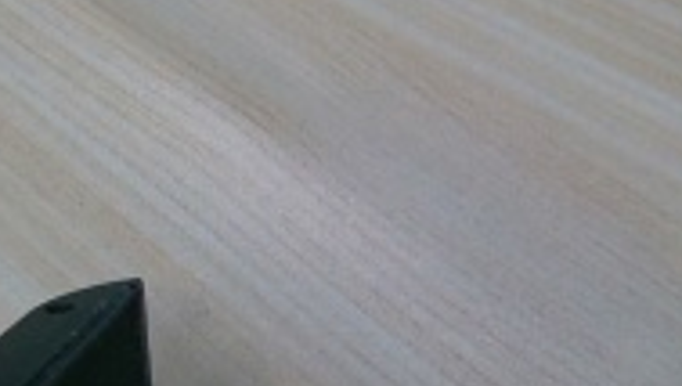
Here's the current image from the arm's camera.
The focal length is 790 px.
How far back from the lens is point (x=214, y=380)? Answer in a sentence.
=> The photo places point (x=214, y=380) at a depth of 105 millimeters.
Estimate how far from the lens point (x=319, y=37) is. Answer in a sentence.
=> The camera is separated from point (x=319, y=37) by 138 millimeters.
As seen in the photo, which lies farther from the camera: point (x=59, y=351) or point (x=160, y=294)? Answer in a sentence.
=> Of the pair point (x=59, y=351) and point (x=160, y=294), the one farther out is point (x=160, y=294).
